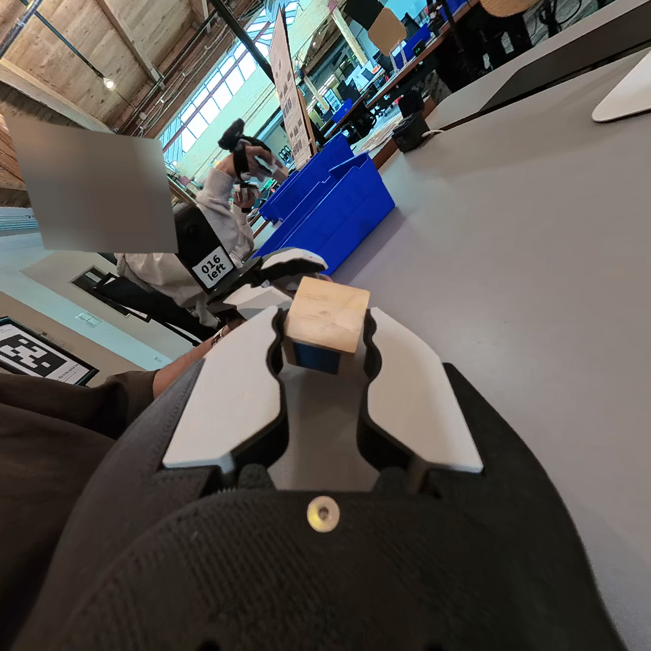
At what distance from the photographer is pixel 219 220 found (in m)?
0.818

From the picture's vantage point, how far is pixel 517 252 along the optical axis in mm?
232

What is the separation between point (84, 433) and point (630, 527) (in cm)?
46.3

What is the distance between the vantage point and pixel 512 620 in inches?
1.55

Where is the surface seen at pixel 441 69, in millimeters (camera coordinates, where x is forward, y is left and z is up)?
(1995, -848, 1868)

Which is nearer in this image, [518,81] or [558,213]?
[558,213]

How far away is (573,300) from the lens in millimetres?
176

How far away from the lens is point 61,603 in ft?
0.140

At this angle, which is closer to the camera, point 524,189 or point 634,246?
point 634,246

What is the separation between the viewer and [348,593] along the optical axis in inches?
1.63

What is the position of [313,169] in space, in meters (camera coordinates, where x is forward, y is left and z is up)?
(0.782, 0.035, 0.446)

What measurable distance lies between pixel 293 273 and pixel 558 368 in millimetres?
198

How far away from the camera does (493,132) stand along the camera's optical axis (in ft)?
1.319

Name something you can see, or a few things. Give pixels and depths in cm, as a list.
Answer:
- wooden cube [327, 317]: 13.7 cm
- tabletop [511, 281]: 21.8 cm

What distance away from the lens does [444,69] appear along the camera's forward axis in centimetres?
197.2

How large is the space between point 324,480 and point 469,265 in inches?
9.26

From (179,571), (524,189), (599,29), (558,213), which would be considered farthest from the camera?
(599,29)

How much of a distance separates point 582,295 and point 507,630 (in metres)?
0.203
